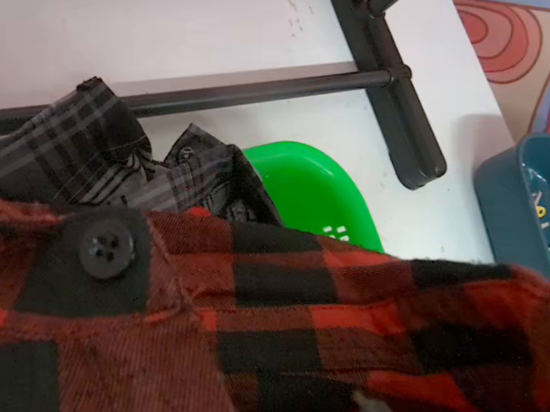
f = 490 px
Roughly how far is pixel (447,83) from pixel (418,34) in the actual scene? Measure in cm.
They're about 7.1 centimeters apart.
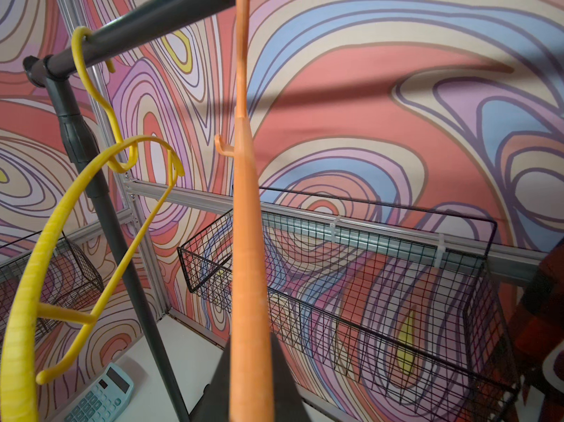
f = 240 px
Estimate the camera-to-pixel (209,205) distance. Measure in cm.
Roughly 51.2 centimeters.
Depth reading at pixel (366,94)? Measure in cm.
About 33.9 centimeters from the camera.
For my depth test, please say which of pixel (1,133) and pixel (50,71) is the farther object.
Farther: pixel (1,133)
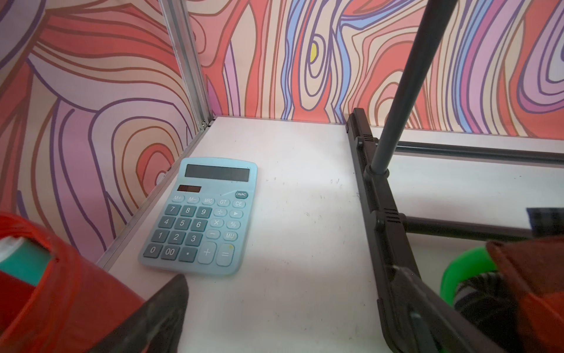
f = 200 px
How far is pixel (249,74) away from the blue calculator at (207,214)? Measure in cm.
Straight line: 32.4 centimeters.
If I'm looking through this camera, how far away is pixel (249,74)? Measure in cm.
About 44.8 centimeters from the camera.
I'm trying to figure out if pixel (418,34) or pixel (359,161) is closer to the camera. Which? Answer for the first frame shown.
It's pixel (359,161).
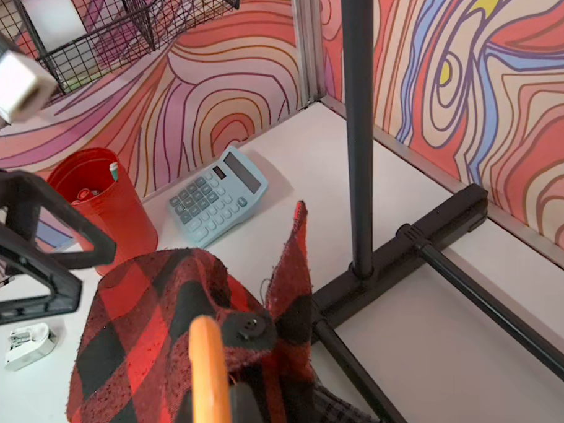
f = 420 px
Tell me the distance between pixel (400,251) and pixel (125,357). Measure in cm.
Just about 37.8 centimeters.
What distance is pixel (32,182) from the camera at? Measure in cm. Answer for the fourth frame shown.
Around 26.8 centimeters.
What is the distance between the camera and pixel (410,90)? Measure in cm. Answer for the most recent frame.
Its depth is about 65.9 centimeters.
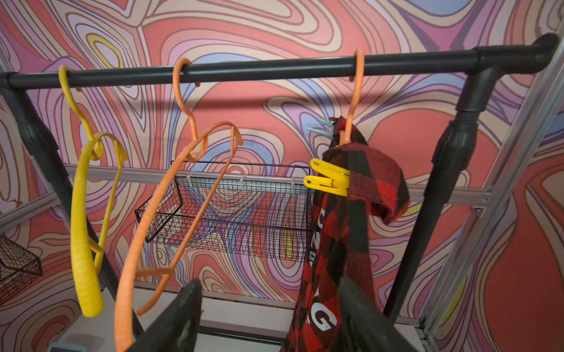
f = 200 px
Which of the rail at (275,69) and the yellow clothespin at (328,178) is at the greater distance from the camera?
My answer is the rail.
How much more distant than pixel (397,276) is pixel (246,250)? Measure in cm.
The gap is 35.5 centimeters.
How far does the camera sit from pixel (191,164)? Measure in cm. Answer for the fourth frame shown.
That's 78.4 centimeters.
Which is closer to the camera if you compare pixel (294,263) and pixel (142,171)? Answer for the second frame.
Pretty sure it's pixel (294,263).
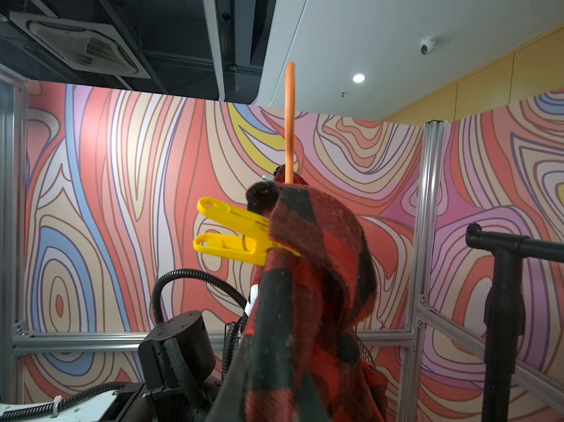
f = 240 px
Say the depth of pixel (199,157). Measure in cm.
58.2 centimeters from the camera.
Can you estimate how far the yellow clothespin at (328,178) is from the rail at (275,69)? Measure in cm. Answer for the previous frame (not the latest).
It's about 13.2 centimeters.
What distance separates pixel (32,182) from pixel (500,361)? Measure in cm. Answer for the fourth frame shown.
That's roughly 47.4 centimeters.
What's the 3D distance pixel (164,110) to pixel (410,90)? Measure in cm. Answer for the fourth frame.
Roughly 39.8 centimeters.
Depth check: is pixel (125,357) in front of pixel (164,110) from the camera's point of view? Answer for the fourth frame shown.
Yes
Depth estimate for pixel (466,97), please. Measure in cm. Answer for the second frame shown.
Roughly 29.7 centimeters from the viewpoint.
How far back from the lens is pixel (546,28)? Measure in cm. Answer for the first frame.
Somewhere near 73.9 centimeters.
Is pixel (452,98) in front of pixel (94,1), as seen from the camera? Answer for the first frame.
No
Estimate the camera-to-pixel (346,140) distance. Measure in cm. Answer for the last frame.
I'd say 65.5 centimeters.
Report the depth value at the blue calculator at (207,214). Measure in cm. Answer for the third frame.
25.6 centimeters, roughly.
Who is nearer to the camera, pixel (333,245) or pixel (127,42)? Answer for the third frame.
Pixel (333,245), by the look of it.
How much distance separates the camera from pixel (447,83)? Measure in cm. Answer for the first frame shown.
Roughly 69.2 centimeters.
